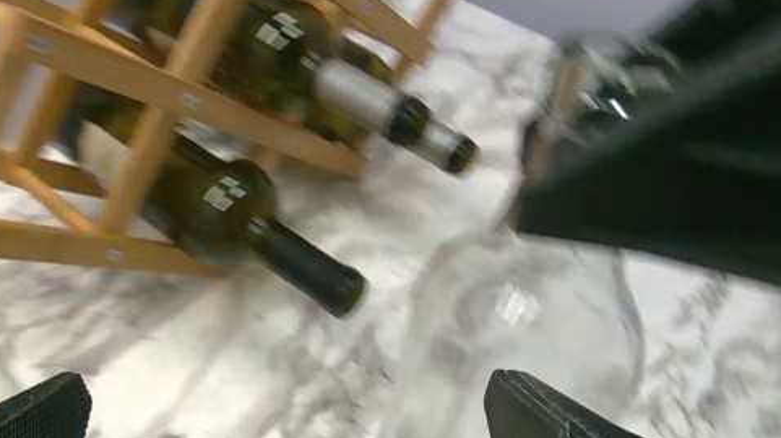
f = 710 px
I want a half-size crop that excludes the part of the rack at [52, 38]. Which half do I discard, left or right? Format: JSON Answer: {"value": "left"}
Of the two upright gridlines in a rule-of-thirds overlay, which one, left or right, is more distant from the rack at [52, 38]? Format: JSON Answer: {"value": "right"}
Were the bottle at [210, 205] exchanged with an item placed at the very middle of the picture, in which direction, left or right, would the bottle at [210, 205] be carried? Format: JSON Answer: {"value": "right"}
